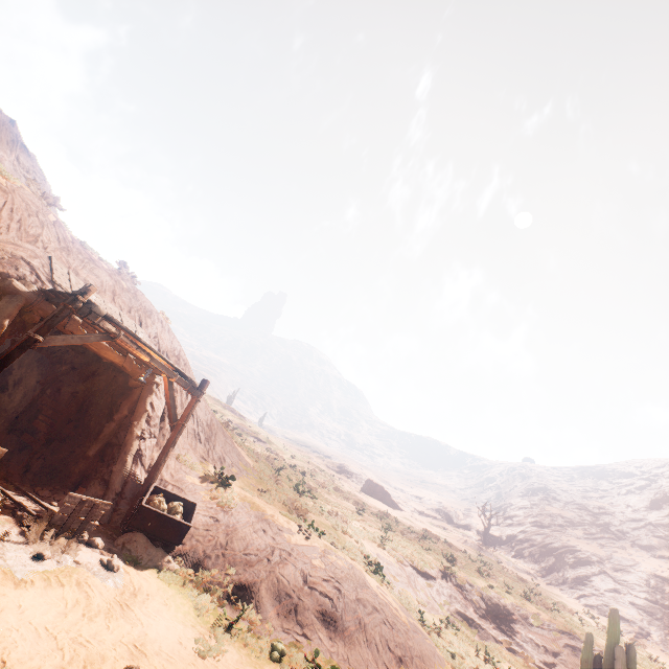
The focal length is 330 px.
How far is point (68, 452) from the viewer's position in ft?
39.6

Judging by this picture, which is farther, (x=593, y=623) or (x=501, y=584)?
(x=593, y=623)

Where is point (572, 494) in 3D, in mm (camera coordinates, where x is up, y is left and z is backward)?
(-31360, -46478, -65375)

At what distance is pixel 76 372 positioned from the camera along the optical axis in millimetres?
13477

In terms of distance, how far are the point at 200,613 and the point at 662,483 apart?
90232mm

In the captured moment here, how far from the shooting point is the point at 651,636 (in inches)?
1190

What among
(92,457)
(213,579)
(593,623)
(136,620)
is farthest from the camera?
(593,623)

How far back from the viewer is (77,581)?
20.6 ft

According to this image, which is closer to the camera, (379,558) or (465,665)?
(465,665)

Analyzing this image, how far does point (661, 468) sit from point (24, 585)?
102 m

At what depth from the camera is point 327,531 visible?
15672mm

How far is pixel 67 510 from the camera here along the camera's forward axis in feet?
23.3

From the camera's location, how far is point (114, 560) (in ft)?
24.6

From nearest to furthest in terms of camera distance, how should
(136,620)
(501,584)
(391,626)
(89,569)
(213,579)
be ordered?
(136,620) < (89,569) < (213,579) < (391,626) < (501,584)

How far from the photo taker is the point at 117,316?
12062mm

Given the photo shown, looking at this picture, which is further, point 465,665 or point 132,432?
point 465,665

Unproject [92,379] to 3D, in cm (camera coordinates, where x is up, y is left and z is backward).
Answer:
(-165, 878, -1213)

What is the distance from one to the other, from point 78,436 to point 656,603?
53321 mm

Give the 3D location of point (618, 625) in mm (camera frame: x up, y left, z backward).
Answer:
(-11076, -10798, -12727)

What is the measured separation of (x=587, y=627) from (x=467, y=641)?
50.7 feet

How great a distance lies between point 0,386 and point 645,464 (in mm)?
105881

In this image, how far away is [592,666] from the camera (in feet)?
40.7

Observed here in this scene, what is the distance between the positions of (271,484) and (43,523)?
11.0m
